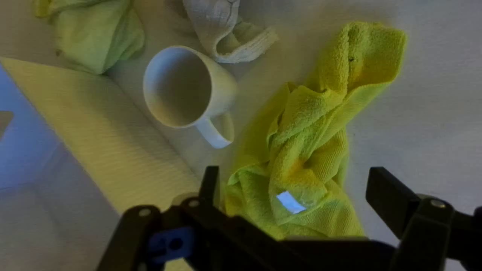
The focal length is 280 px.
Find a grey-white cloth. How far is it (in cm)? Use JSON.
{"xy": [236, 40], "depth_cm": 31.3}
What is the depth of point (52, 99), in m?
0.294
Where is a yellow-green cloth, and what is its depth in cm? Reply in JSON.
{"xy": [99, 31], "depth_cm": 36.3}
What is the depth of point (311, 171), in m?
0.310
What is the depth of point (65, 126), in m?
0.278
